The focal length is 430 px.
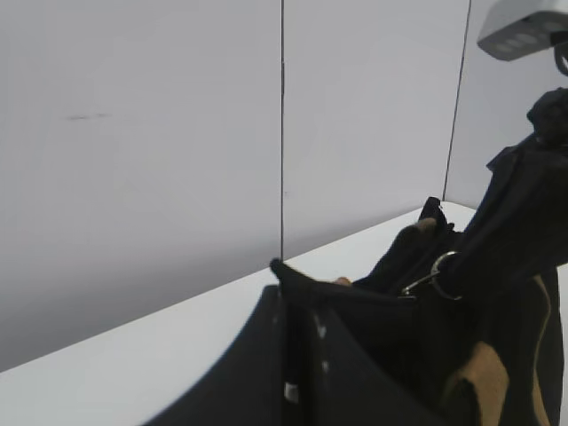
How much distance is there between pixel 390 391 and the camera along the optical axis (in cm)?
7.1

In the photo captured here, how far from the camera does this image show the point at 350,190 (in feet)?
2.416

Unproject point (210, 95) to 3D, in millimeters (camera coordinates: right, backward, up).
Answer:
(-95, -547, 132)

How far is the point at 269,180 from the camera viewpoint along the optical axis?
2.084 ft

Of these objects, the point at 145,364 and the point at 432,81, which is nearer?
the point at 145,364

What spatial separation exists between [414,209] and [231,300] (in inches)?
17.73

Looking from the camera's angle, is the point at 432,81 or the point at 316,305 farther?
the point at 432,81

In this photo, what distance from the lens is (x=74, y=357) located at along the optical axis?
0.459m

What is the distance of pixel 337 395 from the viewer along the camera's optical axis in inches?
2.73

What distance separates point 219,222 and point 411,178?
0.398 metres

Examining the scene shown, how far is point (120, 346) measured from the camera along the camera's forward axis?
1.569 ft

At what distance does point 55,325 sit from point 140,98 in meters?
0.283

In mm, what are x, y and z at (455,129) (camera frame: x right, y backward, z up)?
(329, -852, 139)

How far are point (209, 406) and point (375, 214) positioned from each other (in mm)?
749

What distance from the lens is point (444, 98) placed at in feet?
2.649

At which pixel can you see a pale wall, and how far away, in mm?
[178, 133], 537 mm

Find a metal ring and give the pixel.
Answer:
[441, 271]

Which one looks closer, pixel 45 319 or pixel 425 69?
pixel 45 319

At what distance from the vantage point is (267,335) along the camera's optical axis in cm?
8.9
